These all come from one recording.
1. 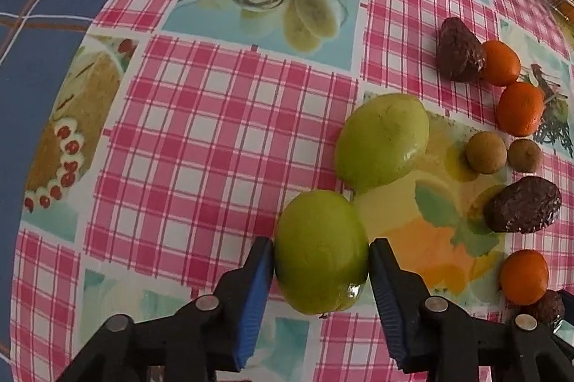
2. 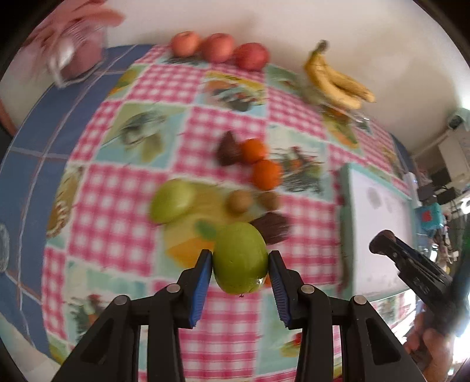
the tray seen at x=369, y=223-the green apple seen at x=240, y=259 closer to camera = the green apple
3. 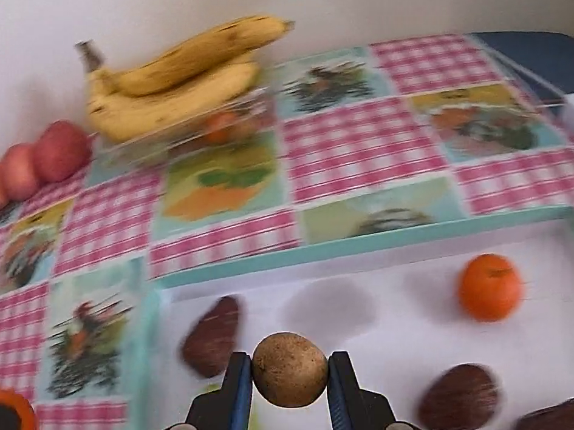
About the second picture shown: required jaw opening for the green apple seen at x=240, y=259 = 1.3 inches
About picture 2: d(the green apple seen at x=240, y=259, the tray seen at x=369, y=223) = 11.6 inches
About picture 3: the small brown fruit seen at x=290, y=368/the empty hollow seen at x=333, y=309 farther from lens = the empty hollow
